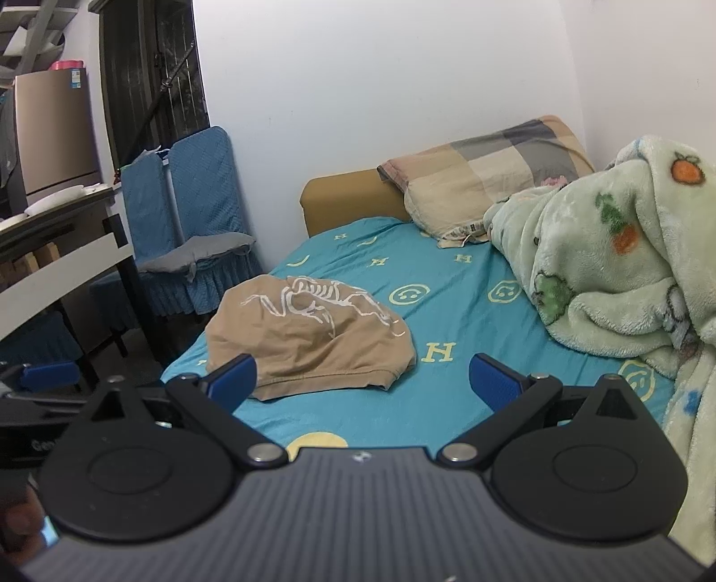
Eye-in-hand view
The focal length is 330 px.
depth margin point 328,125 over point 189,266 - 15.5 cm
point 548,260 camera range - 40.1 cm
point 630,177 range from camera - 30.3 cm
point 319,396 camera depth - 39.6 cm
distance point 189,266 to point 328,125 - 73.1 cm
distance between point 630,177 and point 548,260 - 16.4 cm
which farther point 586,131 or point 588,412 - point 586,131
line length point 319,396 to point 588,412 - 36.8 cm
